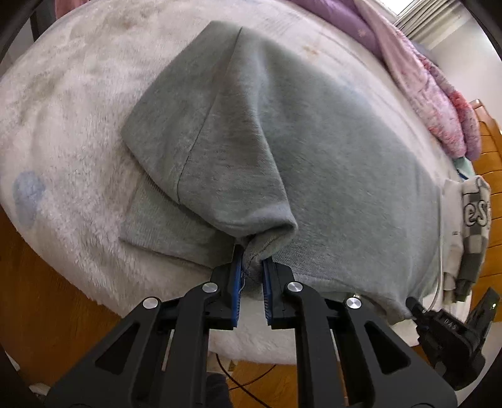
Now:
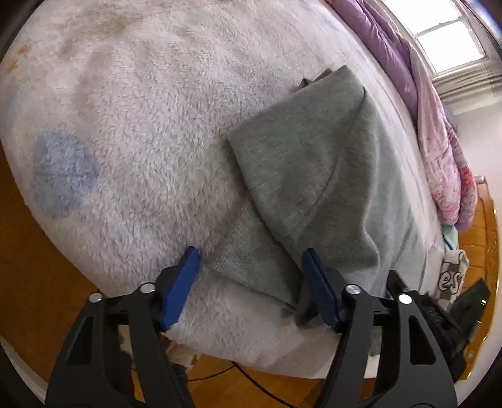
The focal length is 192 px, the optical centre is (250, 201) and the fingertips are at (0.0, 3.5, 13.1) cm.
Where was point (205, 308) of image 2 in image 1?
[126, 278]
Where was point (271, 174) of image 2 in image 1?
[155, 145]
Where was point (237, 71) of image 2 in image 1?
[139, 78]
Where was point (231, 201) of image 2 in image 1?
[135, 179]
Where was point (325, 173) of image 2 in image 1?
[199, 116]
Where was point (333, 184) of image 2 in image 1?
[211, 122]
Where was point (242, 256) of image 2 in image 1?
[144, 221]
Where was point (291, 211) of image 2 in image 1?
[170, 166]
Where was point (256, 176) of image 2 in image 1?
[143, 153]
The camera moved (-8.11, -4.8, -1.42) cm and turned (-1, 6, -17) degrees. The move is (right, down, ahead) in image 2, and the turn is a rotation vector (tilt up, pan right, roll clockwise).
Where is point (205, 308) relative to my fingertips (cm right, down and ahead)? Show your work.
Same point in image 1: (126, 278)
Lens distortion: too large to triangulate
Depth by eye ~ 11.5 cm
Right of the camera ~ -3.1 cm
Down from the camera ~ 7.3 cm
From the fingertips = (right, down, depth) - fingertips = (-3.1, 7.3, 11.5) - (0.0, 3.5, 13.1) = (-3.1, 3.8, -1.6) cm
Would the fingertips close on that exact spot? no
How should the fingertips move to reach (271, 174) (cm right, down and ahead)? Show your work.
Same point in image 1: (155, 145)
Lens distortion: too large to triangulate
Depth by eye ~ 12.8 cm
Right of the camera = (x - centre x) * depth / focal length = (271 - 250) * 12.8 / 192 = 1.4 cm
Down from the camera = (y - centre y) * depth / focal length = (174 - 201) * 12.8 / 192 = -1.8 cm
From the fingertips = (right, down, depth) - fingertips = (1.4, -1.8, 12.8) - (0.0, 3.5, 13.1) = (1.4, -5.3, -0.3) cm
Would the fingertips close on that exact spot? no
